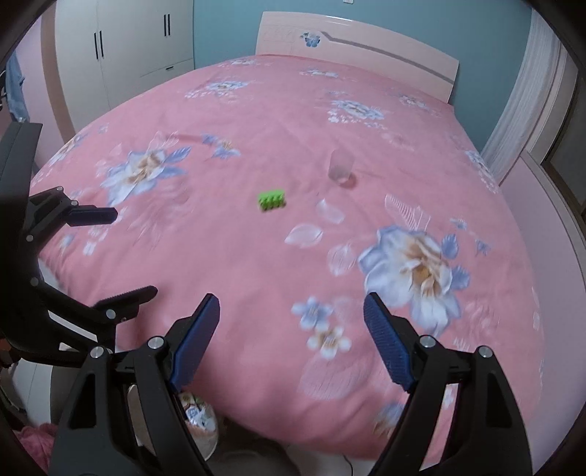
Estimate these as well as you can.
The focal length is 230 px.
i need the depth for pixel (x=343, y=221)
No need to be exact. ~36 cm
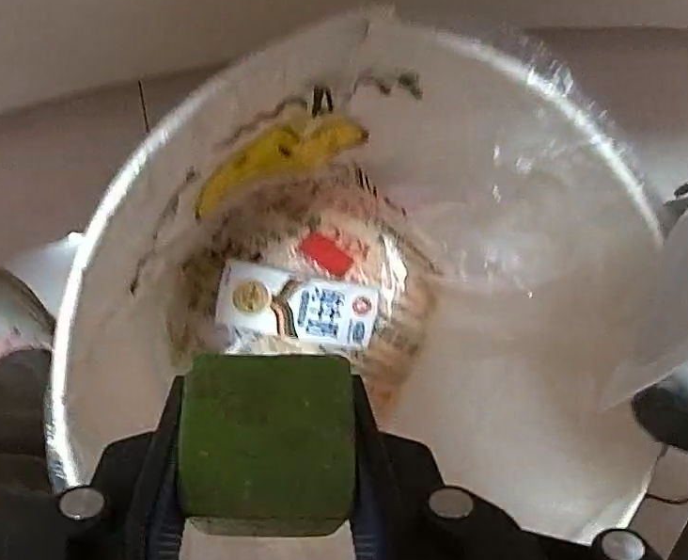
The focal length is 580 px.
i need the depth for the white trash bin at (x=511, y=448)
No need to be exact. ~31 cm
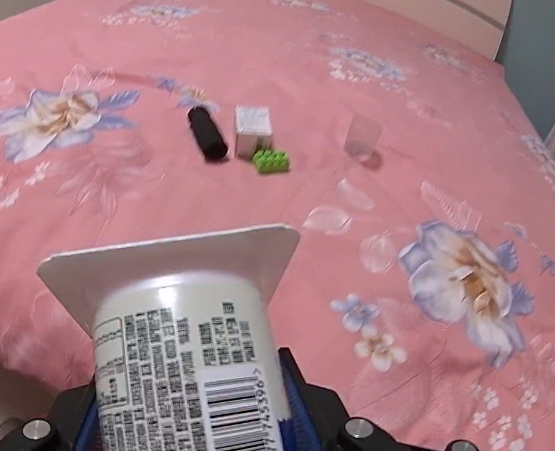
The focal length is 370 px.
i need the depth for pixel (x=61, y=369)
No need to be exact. ~23 cm
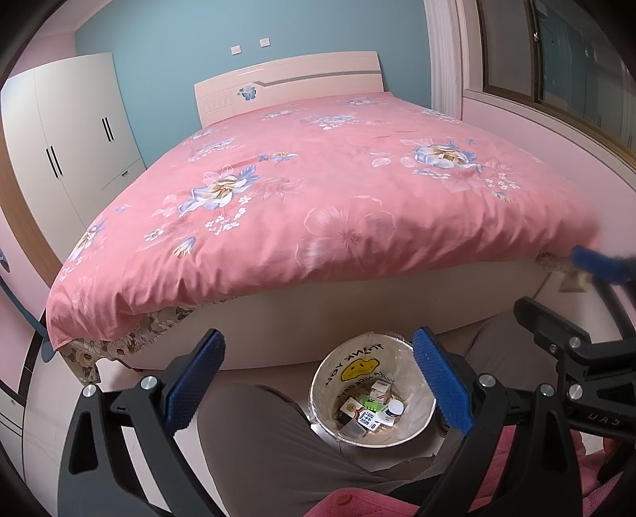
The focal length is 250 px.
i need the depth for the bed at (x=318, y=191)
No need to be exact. ~43 cm
